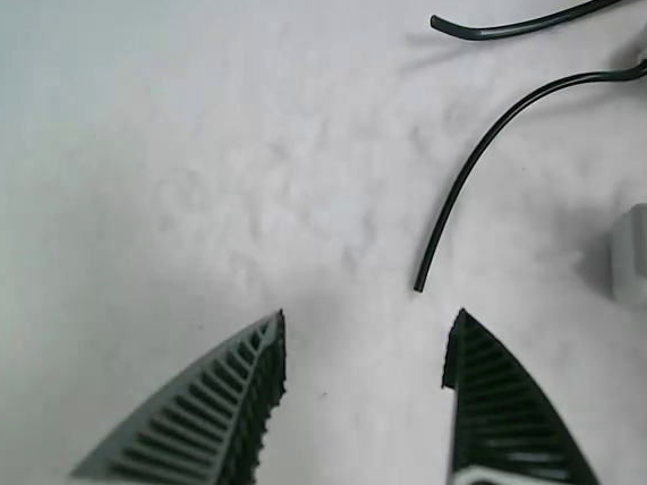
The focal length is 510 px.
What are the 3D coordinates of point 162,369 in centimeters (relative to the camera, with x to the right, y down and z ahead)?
(-5.3, 4.2, 17.0)

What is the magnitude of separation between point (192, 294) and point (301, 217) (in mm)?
46

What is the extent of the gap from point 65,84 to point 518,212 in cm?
18.2

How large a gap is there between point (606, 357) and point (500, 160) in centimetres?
6.9

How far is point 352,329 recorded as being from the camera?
0.166 metres

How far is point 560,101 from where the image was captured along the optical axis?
179 mm

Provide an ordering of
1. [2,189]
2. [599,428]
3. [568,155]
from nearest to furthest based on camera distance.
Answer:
[599,428]
[568,155]
[2,189]

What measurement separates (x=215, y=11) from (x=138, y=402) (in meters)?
0.152

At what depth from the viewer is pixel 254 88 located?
7.69 inches

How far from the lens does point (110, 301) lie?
0.586ft

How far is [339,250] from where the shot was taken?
0.174 meters

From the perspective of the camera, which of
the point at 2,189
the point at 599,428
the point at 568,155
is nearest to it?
the point at 599,428

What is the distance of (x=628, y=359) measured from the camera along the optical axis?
156 mm

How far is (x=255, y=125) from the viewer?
7.53 inches

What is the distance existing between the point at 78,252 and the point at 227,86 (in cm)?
8.3

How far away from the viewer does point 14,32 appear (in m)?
0.217

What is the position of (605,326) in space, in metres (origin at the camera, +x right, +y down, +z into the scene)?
(0.084, 0.025, 0.159)

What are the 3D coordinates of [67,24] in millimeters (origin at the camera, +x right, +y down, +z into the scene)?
(-110, -94, 215)

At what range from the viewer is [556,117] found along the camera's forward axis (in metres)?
0.177

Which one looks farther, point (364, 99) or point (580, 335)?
point (364, 99)

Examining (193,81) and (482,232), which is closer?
(482,232)

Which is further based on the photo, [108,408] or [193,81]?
[193,81]
